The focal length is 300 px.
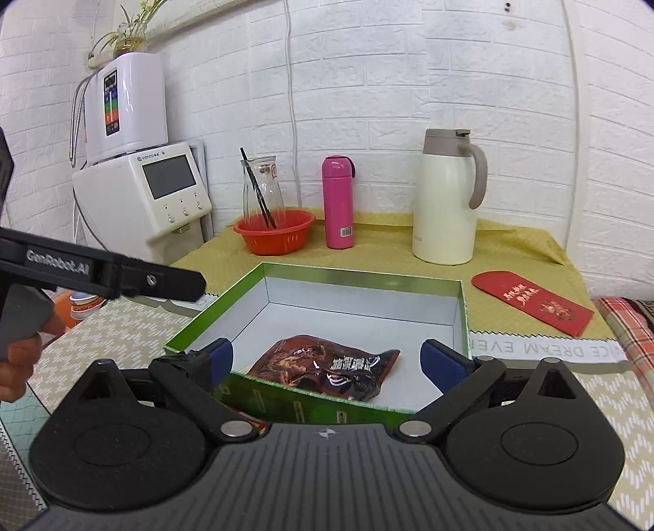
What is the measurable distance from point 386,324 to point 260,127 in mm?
591

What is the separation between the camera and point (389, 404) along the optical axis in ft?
0.900

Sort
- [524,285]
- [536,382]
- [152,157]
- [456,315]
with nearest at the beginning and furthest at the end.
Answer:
1. [536,382]
2. [456,315]
3. [524,285]
4. [152,157]

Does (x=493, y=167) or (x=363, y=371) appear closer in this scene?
(x=363, y=371)

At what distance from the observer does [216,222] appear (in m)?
0.878

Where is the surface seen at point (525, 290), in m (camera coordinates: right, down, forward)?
(0.335, 0.041, 0.440)

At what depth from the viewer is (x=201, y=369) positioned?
0.089 meters

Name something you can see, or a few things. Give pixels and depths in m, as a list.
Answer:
- white appliance (160, 196): 0.666 m
- green-rimmed open box (360, 275): 0.394 m
- dark red snack pouch (327, 367): 0.299 m

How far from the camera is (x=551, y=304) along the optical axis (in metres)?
0.392

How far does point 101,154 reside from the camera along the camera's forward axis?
65.4 centimetres

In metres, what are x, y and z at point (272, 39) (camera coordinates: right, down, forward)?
(-0.140, -0.567, 0.599)

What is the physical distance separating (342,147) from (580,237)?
61.2 centimetres

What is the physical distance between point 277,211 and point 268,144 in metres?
0.206

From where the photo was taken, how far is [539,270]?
506 millimetres

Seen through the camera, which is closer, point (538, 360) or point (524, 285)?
point (538, 360)

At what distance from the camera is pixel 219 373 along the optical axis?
0.107m

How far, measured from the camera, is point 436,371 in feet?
0.393

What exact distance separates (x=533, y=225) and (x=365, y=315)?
0.476 metres
